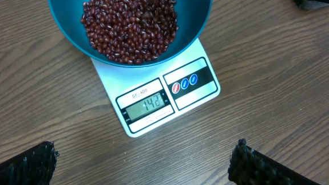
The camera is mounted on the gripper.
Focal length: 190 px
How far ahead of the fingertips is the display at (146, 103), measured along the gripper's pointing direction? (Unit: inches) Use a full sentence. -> For the fingertips to be even with the display at (146, 103), the arm must advance 6.0 in.
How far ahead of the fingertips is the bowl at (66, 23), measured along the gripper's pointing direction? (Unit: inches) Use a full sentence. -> For the fingertips to be even with the bowl at (66, 23), the arm must advance 5.2 in.
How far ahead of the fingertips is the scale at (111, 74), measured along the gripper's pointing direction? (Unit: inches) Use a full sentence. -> For the fingertips to be even with the scale at (111, 74), the arm must advance 6.5 in.
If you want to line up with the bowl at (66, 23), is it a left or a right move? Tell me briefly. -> The bowl at (66, 23) lies to the gripper's left.
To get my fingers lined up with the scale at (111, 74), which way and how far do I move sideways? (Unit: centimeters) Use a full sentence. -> The TCP must translate sideways to align with the scale at (111, 74), by 4.8 cm left.
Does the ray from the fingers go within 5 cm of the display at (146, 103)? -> No
